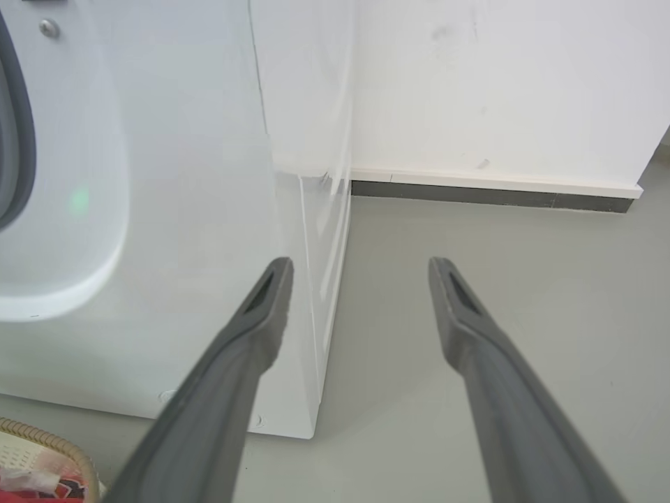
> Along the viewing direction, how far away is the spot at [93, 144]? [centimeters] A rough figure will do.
20 centimeters
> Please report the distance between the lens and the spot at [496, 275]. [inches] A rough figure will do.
26 inches
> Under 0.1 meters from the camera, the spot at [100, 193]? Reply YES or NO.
NO
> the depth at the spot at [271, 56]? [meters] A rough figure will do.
0.16 meters
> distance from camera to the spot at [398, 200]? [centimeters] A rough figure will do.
85 centimeters
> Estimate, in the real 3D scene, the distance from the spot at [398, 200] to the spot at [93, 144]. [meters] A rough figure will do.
0.72 meters
